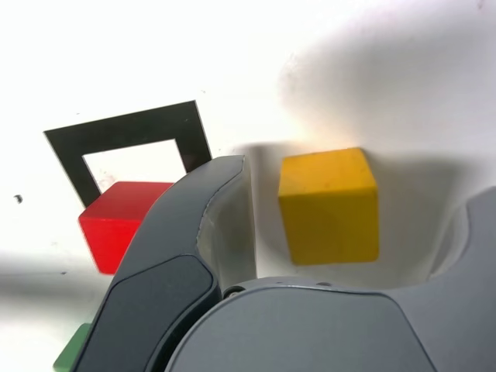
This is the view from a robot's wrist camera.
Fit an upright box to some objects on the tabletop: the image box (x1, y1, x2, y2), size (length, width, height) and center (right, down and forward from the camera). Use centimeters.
yellow cube: [278, 148, 379, 265]; [3.8, 3.4, 5.0]; [3.7, 0.6, 14.4] cm

